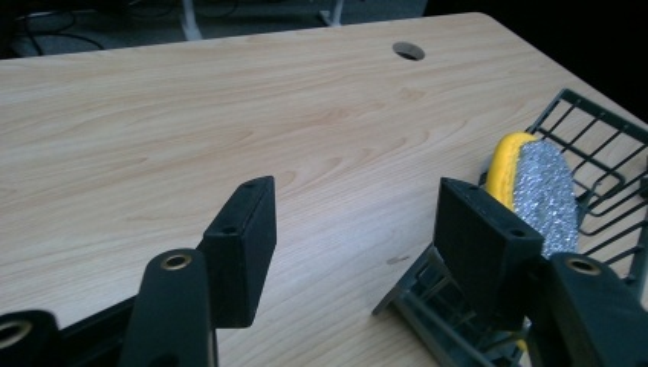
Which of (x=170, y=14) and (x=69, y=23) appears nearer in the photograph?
(x=69, y=23)

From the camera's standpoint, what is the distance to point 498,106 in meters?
0.436

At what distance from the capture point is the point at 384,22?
0.528 metres

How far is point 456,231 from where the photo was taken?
0.293 feet

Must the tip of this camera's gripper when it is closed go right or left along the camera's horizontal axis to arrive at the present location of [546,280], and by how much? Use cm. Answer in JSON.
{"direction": "right", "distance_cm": 3.4}

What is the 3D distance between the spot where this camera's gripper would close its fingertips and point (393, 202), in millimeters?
201

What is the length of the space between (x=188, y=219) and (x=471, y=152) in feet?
0.980

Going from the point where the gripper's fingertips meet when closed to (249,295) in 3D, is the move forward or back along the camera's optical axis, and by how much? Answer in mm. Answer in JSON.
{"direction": "back", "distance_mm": 37}

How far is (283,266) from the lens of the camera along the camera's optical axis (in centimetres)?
25.2

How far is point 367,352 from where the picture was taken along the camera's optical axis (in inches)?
8.85

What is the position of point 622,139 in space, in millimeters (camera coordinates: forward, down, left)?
(436, -58, -395)

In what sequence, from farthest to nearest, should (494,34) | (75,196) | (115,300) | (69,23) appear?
(69,23) → (494,34) → (75,196) → (115,300)

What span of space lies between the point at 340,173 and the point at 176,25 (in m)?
1.619

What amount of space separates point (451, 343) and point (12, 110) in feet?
1.340

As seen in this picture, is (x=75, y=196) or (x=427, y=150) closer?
(x=75, y=196)

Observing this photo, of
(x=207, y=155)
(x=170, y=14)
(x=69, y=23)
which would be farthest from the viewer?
(x=170, y=14)

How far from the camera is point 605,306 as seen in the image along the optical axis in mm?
54

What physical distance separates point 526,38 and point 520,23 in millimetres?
34

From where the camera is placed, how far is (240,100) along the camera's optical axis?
14.16 inches

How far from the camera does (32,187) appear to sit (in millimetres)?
258

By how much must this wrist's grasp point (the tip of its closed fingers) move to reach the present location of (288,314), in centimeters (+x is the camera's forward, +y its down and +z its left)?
(11.8, 8.4, 3.5)

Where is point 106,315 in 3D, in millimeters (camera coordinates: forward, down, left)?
(61, 24, 40)

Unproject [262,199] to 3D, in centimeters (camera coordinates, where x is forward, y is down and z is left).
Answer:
(8.9, 0.4, 1.7)

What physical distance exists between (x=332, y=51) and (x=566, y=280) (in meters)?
0.439

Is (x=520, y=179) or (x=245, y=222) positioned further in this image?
(x=520, y=179)

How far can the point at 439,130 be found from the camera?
38.3 cm

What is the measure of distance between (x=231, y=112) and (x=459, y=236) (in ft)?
0.993
